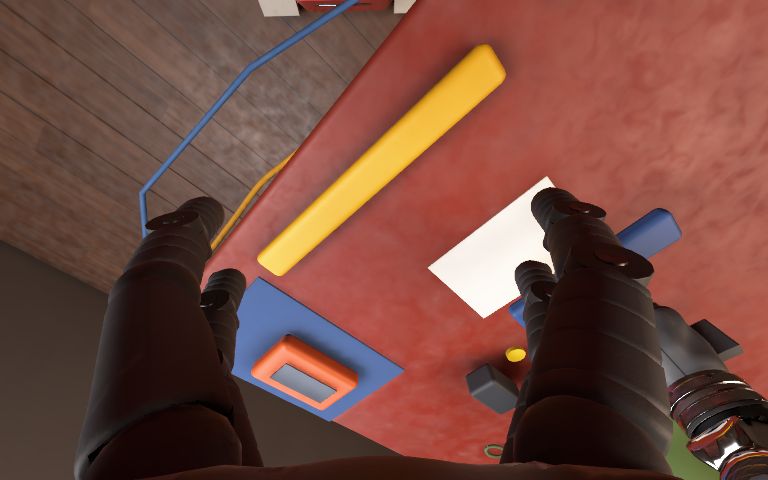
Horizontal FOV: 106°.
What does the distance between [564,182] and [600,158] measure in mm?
52

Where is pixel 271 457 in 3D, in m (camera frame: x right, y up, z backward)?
(-0.570, -1.102, -1.487)

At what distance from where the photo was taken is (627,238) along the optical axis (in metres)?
0.354

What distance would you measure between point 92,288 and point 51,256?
20.7 centimetres

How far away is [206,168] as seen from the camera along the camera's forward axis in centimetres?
115.0

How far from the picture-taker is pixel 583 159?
1.322 feet

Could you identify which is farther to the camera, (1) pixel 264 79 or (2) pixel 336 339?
(1) pixel 264 79

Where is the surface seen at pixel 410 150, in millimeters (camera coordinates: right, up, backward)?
(33, 112, -368)

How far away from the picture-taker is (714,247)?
0.476 m

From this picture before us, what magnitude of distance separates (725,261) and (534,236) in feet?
1.113

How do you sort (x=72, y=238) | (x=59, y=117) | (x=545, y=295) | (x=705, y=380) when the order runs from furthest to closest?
1. (x=72, y=238)
2. (x=59, y=117)
3. (x=705, y=380)
4. (x=545, y=295)

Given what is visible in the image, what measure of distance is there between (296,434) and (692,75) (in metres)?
2.028

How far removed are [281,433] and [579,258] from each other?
194.8cm

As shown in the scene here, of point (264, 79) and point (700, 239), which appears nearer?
point (700, 239)

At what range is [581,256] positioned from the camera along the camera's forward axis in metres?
0.074

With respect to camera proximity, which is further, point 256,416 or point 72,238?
point 256,416

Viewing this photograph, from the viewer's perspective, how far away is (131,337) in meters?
0.053

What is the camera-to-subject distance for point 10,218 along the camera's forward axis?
124.0cm

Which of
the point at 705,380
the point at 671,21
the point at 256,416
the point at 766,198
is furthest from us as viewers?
the point at 256,416

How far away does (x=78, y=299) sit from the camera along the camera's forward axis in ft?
4.419

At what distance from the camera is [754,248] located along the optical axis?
47.8cm

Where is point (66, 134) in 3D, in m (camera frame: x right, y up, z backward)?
(-1.169, 0.389, -1.081)

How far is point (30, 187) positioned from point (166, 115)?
688 mm
